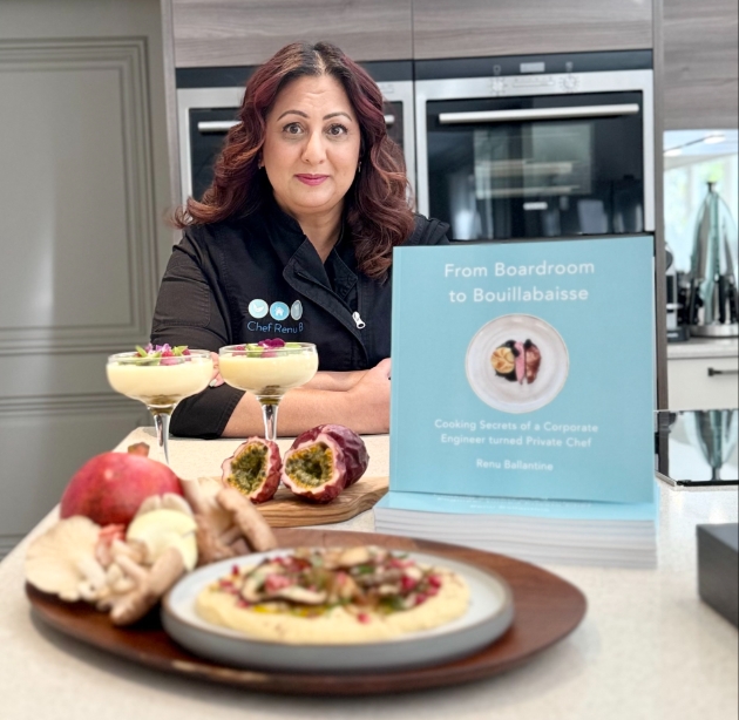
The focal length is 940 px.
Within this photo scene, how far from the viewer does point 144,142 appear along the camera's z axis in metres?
3.75

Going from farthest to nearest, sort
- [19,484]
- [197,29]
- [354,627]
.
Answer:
1. [19,484]
2. [197,29]
3. [354,627]

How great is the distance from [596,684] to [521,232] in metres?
2.62

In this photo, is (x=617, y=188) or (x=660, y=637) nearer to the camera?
(x=660, y=637)

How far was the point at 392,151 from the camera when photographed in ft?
7.38

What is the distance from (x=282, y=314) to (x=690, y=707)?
5.14ft

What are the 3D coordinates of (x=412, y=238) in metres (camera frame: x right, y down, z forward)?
(0.10, -0.29, 2.21)

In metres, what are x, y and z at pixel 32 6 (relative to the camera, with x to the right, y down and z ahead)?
(-1.33, -1.40, 3.71)

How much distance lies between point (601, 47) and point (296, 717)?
9.51ft

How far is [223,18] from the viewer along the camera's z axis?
9.88ft

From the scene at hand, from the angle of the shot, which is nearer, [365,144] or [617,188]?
[365,144]

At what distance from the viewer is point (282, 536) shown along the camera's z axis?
869mm

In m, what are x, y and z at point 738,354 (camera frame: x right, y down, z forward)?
(1.28, -0.02, 3.25)

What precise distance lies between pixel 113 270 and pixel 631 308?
320 cm

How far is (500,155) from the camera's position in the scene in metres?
3.08

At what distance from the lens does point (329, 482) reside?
1020mm

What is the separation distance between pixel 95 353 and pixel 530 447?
3.18m

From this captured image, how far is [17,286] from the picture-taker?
3.79 meters

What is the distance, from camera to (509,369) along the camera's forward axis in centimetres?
89

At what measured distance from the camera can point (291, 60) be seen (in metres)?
2.06

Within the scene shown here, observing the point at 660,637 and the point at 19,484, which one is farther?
the point at 19,484

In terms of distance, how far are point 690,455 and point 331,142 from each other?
3.66 ft

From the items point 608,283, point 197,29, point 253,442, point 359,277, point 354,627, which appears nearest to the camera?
point 354,627
